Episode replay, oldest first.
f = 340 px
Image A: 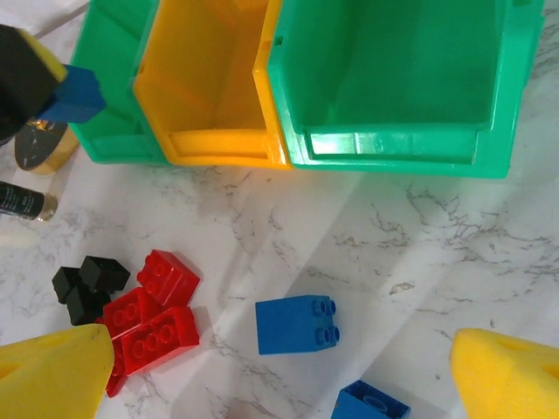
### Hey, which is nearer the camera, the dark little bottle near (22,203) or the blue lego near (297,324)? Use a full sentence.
Comparing the dark little bottle near (22,203) with the blue lego near (297,324), the nearer to the camera is the blue lego.

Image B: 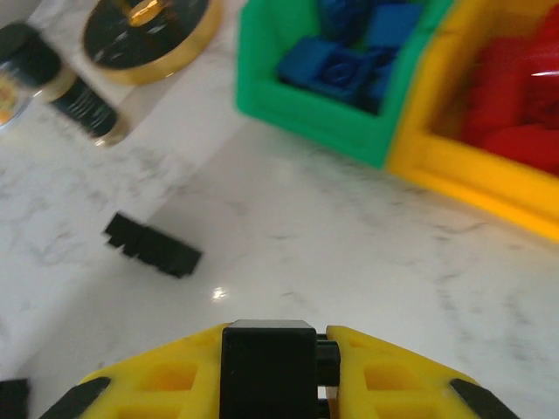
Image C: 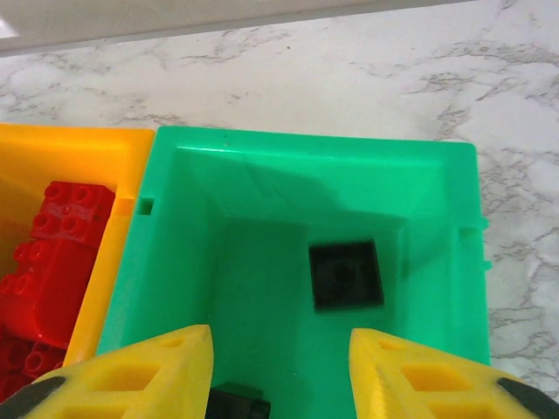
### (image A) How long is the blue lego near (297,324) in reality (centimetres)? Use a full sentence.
The longest side of the blue lego near (297,324) is approximately 4.9 cm.

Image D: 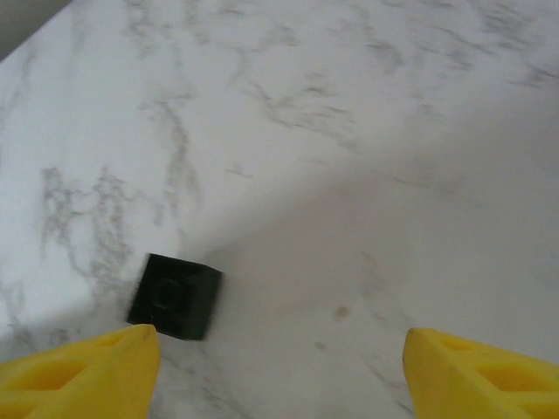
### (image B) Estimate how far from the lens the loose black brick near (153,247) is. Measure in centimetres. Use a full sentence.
The image puts the loose black brick near (153,247) at a depth of 22.8 cm.

